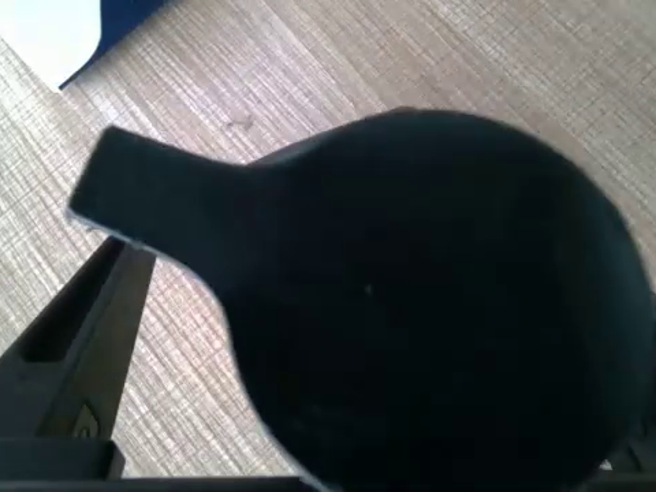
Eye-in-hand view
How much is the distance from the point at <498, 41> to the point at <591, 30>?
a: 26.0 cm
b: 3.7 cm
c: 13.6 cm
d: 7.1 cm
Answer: b
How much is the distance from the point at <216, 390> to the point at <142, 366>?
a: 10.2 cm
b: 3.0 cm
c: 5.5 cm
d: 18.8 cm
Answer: b
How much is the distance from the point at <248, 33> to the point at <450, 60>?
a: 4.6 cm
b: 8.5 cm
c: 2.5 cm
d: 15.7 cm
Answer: b
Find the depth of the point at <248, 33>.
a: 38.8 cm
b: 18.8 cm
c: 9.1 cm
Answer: b
